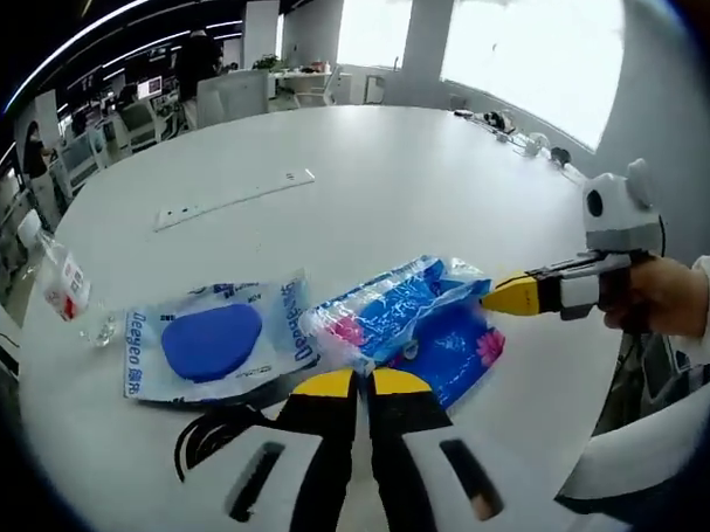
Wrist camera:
Do you think the point at [363, 295] or the point at [179, 221] is closer to the camera?
The point at [363, 295]

I'd like the distance from the camera to the point at [550, 122]. Answer in centimetres.
133.8cm

How far away does the point at [307, 140] sit from the point where this was shot? Answer in centimetres.
55.3cm

